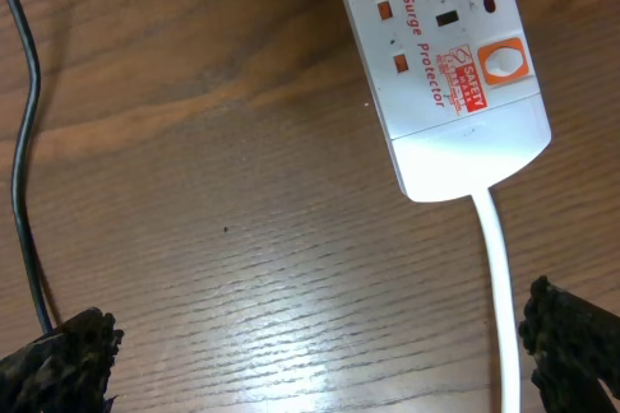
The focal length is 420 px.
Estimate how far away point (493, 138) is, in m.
0.167
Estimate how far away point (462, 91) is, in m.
0.166
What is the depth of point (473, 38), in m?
0.165
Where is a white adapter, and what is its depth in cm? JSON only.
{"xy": [431, 10], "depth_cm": 16.5}
